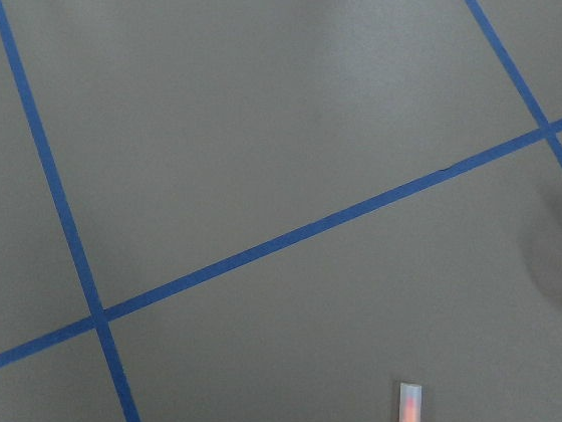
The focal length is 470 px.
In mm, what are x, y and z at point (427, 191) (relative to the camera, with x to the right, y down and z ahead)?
(122, -16, 387)

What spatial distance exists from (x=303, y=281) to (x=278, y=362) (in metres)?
0.064

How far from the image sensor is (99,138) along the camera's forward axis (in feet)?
1.304

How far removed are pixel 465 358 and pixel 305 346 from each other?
0.125m

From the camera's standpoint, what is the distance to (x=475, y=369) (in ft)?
1.182

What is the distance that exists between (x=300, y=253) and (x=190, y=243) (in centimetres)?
9.0

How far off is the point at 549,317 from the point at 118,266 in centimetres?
34.6

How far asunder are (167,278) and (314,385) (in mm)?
142

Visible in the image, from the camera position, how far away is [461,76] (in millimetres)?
406

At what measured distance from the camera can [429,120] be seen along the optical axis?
399 millimetres

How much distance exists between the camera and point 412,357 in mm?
362

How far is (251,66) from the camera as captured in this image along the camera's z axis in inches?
16.09

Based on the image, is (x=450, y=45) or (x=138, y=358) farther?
(x=450, y=45)

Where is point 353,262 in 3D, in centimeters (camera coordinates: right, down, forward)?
(5.9, 4.2, 37.6)

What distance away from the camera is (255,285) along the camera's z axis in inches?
14.71

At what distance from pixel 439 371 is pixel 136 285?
0.807 ft

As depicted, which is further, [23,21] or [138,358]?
[23,21]

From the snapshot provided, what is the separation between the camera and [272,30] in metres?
0.415

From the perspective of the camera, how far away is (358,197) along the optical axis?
1.268 ft

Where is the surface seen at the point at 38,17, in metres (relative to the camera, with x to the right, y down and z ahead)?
(-0.218, -0.174, 0.419)

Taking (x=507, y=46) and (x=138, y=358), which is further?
(x=507, y=46)
